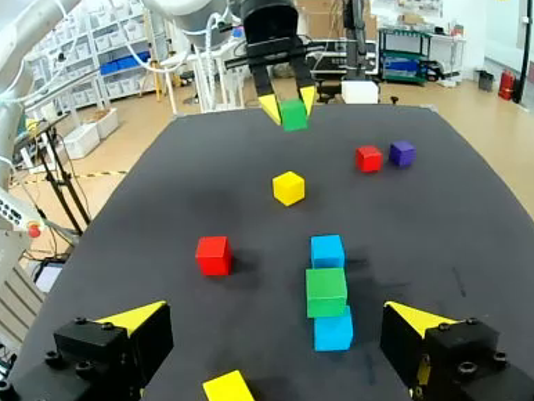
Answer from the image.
[request] Suppose the yellow cube at (230, 397) is pushed on its left side, camera view. Does it slide toward the green cube at (325, 284)?
[reply] Yes.
[request] Which edge of the image, left or right, should be trimmed inward to remove the blue cube at (335, 332) while keeping the yellow cube at (230, 397)?
[reply] Right.
[request] Which sits closer to the frame's left border: the red cube at (215, 252) or the green cube at (325, 284)?
[reply] The red cube.
[request] Sweeping upward from the bottom border of the picture, would the yellow cube at (230, 397) be reached before the blue cube at (335, 332)?
[reply] Yes.
[request] If the two objects were actually the same size, which would look smaller in the image, the yellow cube at (230, 397) or the red cube at (215, 252)?
[reply] The red cube.
